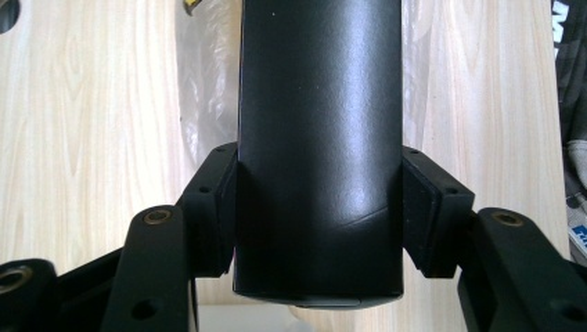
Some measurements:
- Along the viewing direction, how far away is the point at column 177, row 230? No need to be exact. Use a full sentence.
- Relative to the camera, the point at column 177, row 230 sits at a depth of 68 millimetres.
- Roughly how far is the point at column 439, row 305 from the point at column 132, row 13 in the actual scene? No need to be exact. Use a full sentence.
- Between the point at column 439, row 305 and the point at column 132, row 13, the distance is 386 millimetres.
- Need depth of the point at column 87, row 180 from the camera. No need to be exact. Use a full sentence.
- The depth of the point at column 87, row 180 is 286 millimetres.
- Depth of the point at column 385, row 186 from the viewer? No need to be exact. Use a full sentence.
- The distance from the camera to the point at column 385, row 186 is 93 millimetres.
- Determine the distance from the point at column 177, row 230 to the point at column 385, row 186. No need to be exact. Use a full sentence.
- Going straight from the point at column 177, row 230 to the point at column 385, row 186 covers 61 millimetres.
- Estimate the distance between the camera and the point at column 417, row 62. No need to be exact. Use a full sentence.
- Measured from the camera, the point at column 417, row 62 is 257 millimetres away.
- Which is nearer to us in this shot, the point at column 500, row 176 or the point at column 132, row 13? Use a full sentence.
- Measured from the camera, the closer of the point at column 500, row 176 and the point at column 132, row 13 is the point at column 500, row 176.
